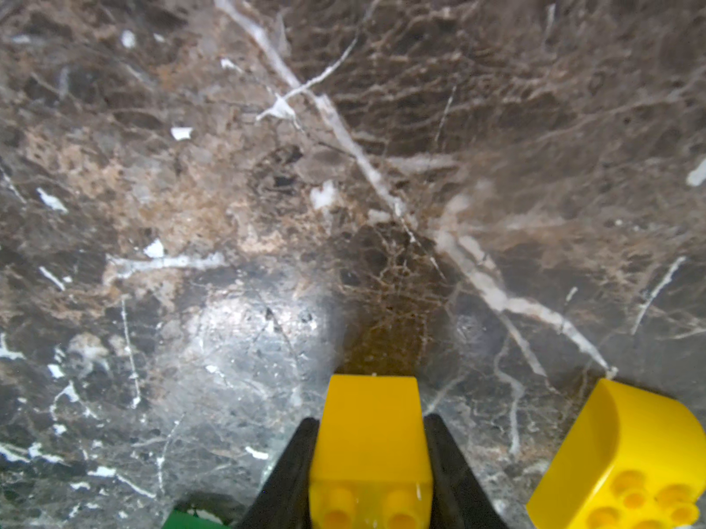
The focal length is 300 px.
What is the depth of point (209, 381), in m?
0.116
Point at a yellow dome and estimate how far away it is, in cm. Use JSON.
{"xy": [622, 458], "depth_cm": 9.4}
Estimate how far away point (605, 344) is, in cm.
10.3
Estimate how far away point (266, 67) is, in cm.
8.5
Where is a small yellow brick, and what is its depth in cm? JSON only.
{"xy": [370, 448], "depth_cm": 7.9}
